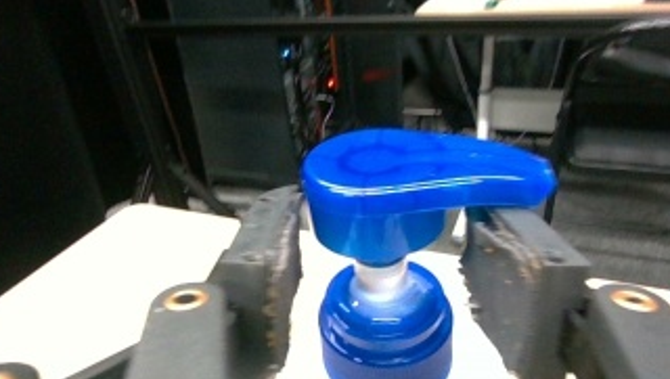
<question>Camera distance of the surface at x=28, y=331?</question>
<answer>0.46 metres</answer>
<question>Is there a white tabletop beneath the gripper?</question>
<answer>Yes, there is.</answer>
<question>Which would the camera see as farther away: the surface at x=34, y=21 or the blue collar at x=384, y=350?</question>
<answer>the surface at x=34, y=21</answer>
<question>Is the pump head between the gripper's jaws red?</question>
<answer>No, it isn't.</answer>
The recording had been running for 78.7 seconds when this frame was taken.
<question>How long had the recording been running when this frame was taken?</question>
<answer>78.7 seconds</answer>
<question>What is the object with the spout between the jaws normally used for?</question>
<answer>Dispensing liquid, such as soap or lotion</answer>
